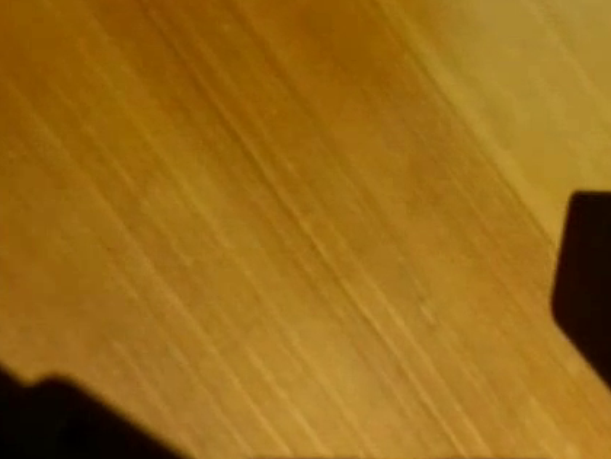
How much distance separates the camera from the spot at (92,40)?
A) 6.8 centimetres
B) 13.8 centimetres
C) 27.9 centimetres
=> C
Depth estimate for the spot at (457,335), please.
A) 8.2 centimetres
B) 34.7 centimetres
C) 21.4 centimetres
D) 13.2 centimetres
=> B
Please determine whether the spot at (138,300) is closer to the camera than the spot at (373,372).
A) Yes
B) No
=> A
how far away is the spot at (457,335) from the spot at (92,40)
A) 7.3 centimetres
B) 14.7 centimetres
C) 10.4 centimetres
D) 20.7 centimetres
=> B
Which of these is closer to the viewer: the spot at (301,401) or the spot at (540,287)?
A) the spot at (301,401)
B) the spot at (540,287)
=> A
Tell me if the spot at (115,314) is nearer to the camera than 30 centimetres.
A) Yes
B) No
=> A
